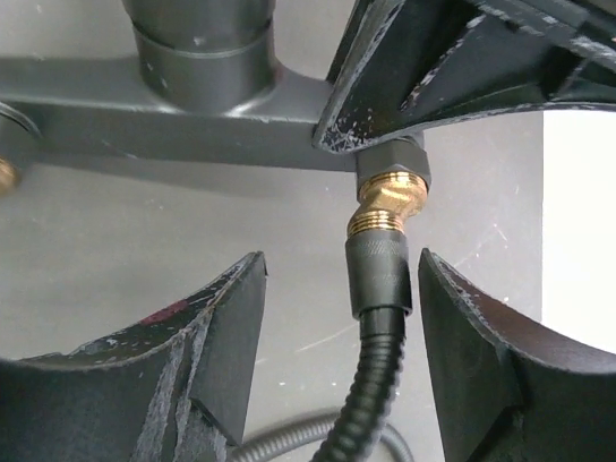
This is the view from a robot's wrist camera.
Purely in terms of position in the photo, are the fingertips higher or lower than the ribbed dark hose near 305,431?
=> higher
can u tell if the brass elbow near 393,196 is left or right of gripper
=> right
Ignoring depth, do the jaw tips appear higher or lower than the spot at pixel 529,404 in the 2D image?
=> higher
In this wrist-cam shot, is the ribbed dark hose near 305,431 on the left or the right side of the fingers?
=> left
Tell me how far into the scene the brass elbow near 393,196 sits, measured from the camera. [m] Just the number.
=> 0.16
